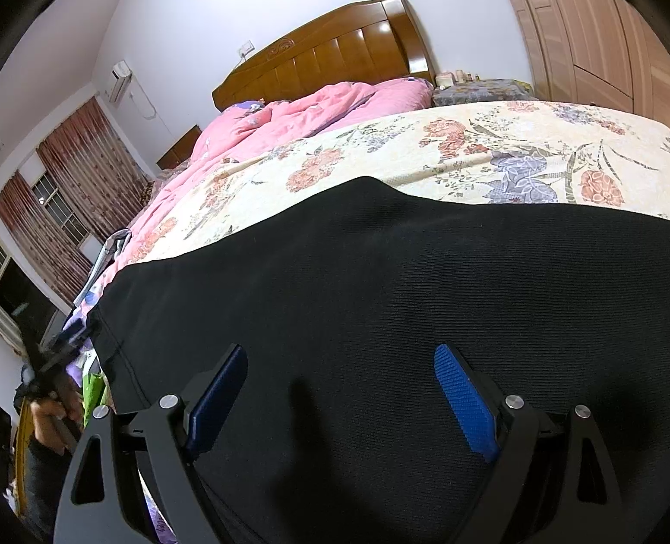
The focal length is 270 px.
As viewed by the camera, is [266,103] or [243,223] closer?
[243,223]

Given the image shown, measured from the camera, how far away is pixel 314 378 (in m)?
0.133

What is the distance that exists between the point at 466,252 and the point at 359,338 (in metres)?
0.071

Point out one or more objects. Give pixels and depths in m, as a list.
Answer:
- black pants (382, 294): 0.142 m
- floral bedspread (490, 134): 0.232 m
- wooden headboard (330, 52): 1.233 m
- rumpled pink quilt (295, 108): 1.254 m

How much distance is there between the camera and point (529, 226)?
11.5 centimetres

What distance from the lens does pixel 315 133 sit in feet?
2.953

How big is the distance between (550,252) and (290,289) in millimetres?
162

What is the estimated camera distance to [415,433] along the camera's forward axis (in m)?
0.093

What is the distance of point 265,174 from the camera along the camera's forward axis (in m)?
0.447

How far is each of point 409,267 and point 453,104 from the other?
1.330m

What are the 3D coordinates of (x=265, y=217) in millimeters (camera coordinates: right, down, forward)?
(-88, -69, 324)

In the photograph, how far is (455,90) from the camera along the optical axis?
1.048m

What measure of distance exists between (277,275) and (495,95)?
1.346 metres

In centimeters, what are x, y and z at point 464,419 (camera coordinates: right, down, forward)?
(4.3, 4.9, 7.1)

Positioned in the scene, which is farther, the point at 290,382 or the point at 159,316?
the point at 159,316

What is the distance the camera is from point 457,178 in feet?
0.680

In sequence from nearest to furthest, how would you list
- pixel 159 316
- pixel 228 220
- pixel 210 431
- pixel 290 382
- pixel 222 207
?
pixel 210 431
pixel 290 382
pixel 159 316
pixel 228 220
pixel 222 207

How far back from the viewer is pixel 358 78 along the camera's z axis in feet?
4.210
